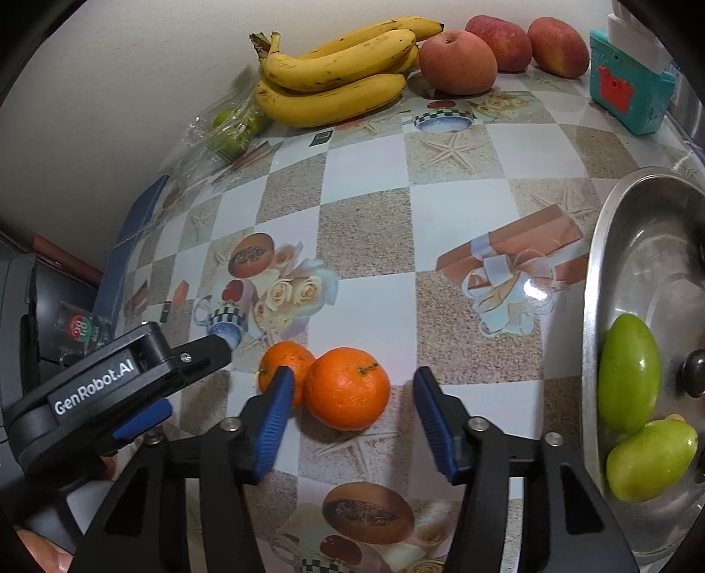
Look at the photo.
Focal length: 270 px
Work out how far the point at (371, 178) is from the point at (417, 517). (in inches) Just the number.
8.5
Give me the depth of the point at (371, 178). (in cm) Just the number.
17.9
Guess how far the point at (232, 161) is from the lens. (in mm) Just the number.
292
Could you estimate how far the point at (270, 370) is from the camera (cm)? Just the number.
13.1
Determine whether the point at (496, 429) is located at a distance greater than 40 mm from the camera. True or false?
true
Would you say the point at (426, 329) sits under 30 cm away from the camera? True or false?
true
